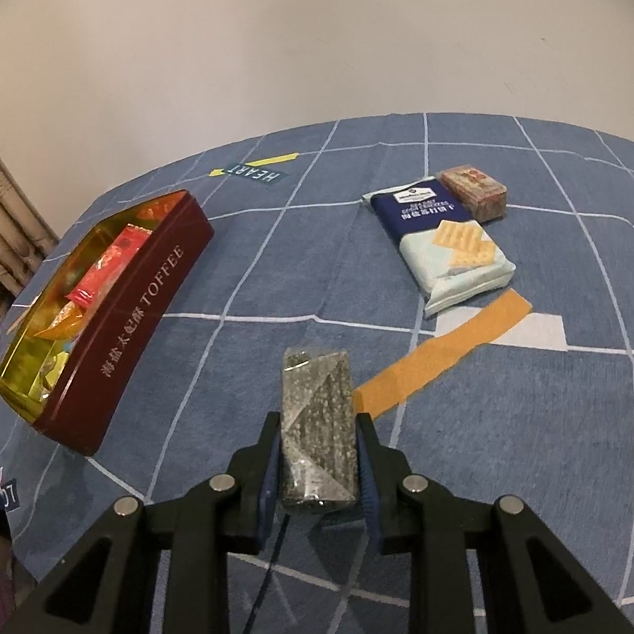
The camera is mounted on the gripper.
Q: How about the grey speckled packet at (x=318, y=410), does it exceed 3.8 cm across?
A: no
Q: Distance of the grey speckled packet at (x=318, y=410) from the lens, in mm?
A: Approximately 112 mm.
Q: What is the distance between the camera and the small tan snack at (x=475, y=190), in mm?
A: Roughly 182 mm from the viewpoint.
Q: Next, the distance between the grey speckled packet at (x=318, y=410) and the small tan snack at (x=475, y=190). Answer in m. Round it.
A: Around 0.18 m.
